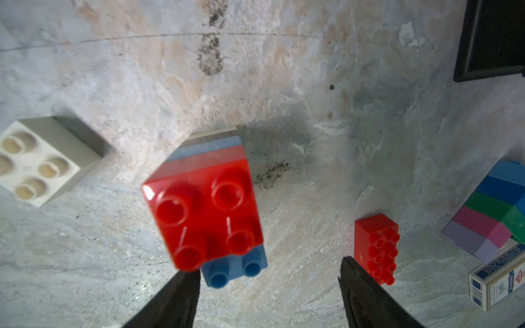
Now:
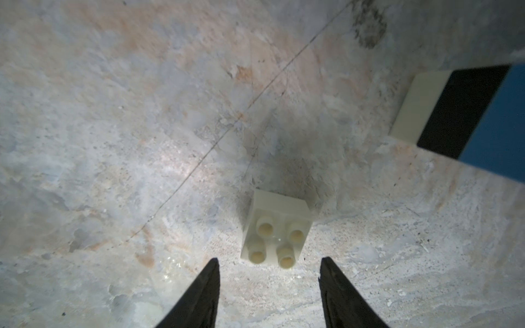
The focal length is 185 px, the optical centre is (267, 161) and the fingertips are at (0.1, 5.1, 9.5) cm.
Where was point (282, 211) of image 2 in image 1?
[54, 146]
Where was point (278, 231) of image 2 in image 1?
[31, 159]
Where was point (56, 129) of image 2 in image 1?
out of view
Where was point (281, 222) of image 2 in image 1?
[41, 154]
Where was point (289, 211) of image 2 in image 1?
[64, 153]
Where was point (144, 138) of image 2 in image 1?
out of view
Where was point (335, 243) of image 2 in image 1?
[118, 216]
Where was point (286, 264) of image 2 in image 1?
[23, 194]
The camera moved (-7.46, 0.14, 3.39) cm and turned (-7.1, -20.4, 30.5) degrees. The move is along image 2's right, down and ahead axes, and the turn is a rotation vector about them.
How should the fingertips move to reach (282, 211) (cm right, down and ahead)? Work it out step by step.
In image 1: (54, 146)
Lens distortion: small
With the camera's turn undone = (54, 146) rotated by (7.1, 20.4, -30.5) degrees = (176, 198)
Shift in x = 176 - 282 = -106 px
Pixels from centre = 176 - 267 = -91 px
Depth = (focal length · move right - pixels from centre · move ahead) / shift = (185 · (-7.46) - (-91) · 3.39) / (-106) = (-1380.1 - (-308.49)) / (-106) = -1071.61 / (-106) = 10.1 cm
Right of the camera ≈ 0.8 cm
Down from the camera ≈ 2.5 cm
Offset = (right, down, depth) - fingertips = (0.8, 2.5, 10.1) - (0.1, 5.1, 9.5) = (0.7, -2.6, 0.6) cm
Between the fingers? no
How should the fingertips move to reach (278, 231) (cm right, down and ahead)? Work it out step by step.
In image 1: (31, 159)
Lens distortion: small
With the camera's turn undone = (31, 159) rotated by (7.1, 20.4, -30.5) degrees = (170, 213)
Shift in x = 170 - 278 = -108 px
Pixels from centre = 170 - 267 = -97 px
Depth = (focal length · move right - pixels from centre · move ahead) / shift = (185 · (-7.46) - (-97) · 3.39) / (-108) = (-1380.1 - (-328.83)) / (-108) = -1051.27 / (-108) = 9.7 cm
Right of the camera ≈ 0.6 cm
Down from the camera ≈ 3.5 cm
Offset = (right, down, depth) - fingertips = (0.6, 3.5, 9.7) - (0.1, 5.1, 9.5) = (0.5, -1.6, 0.2) cm
Between the fingers? maybe
